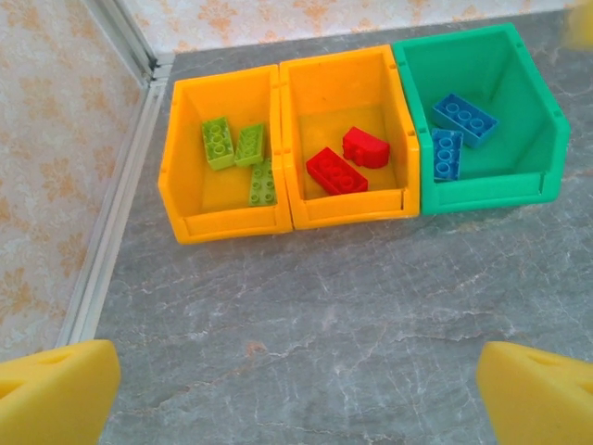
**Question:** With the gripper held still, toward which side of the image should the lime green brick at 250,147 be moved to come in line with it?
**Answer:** right

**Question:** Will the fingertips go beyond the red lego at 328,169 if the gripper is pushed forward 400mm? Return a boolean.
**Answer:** true

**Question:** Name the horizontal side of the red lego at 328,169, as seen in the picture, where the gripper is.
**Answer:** left

